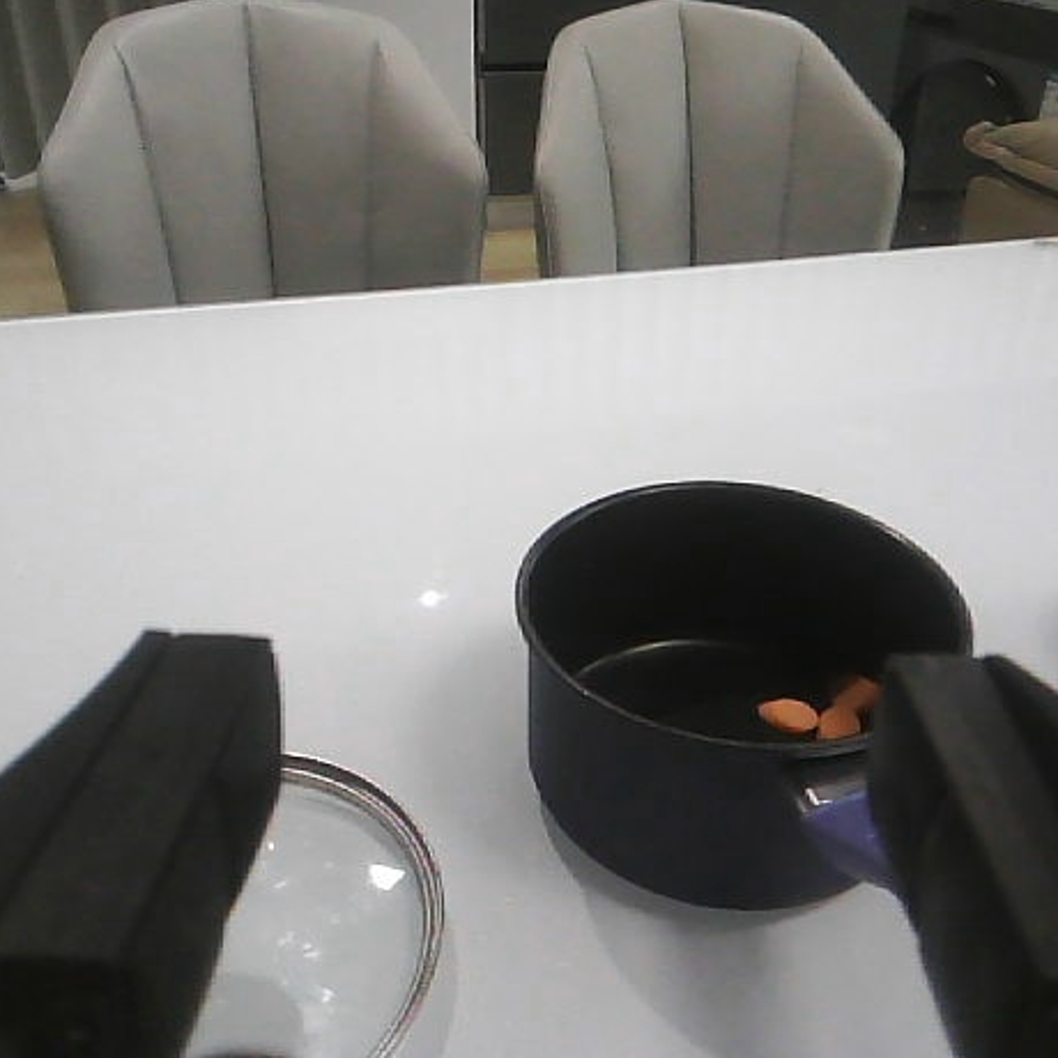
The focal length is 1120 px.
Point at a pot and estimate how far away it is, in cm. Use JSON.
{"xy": [679, 603], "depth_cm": 51.7}
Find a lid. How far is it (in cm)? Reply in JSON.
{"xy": [332, 941], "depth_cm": 39.3}
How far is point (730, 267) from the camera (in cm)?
101.7
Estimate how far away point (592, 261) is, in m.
1.368
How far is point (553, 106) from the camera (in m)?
1.322
